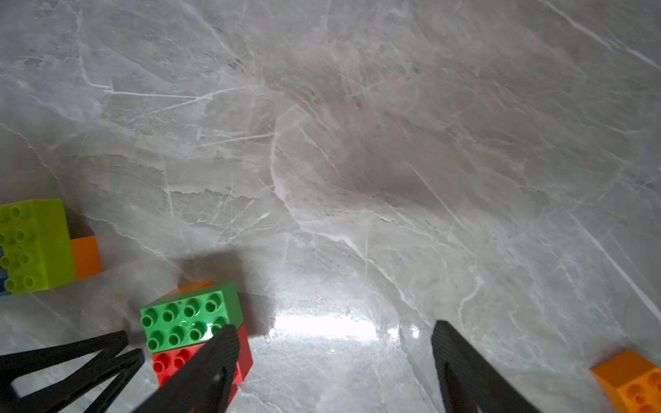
**Question:** Would tapping the orange lego brick seen at <83, 245> from the right move it closer to the middle of the image?
**Answer:** No.

**Question:** Suppose the green brick seen at <182, 319> gets flicked horizontally so it crosses the whole picture before leaving. Does it go left or right?
**Answer:** Right.

**Question:** Measuring sideways from the green brick seen at <182, 319>, which edge of the frame, right or left, could a ruler reach only in the longest distance?
**Answer:** Right.

